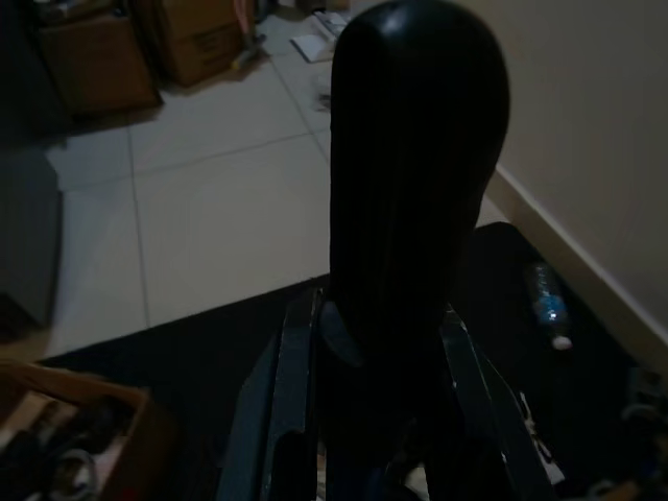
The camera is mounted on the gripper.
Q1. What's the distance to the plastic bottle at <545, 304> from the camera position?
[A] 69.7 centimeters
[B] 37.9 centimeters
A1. [A] 69.7 centimeters

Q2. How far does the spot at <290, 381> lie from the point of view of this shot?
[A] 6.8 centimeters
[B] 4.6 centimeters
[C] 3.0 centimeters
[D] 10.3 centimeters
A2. [A] 6.8 centimeters

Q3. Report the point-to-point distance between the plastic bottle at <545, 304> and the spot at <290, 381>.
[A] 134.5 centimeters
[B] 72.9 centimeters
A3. [B] 72.9 centimeters

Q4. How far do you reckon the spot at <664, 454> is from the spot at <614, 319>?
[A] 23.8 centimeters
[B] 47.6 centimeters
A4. [A] 23.8 centimeters

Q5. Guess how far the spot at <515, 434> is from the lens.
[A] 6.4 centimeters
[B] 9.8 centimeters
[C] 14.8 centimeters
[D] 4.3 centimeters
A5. [A] 6.4 centimeters

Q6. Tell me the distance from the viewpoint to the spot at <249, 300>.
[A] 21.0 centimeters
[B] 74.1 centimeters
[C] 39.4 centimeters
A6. [B] 74.1 centimeters

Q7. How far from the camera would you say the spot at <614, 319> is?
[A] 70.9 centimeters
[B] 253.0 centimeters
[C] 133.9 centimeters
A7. [A] 70.9 centimeters

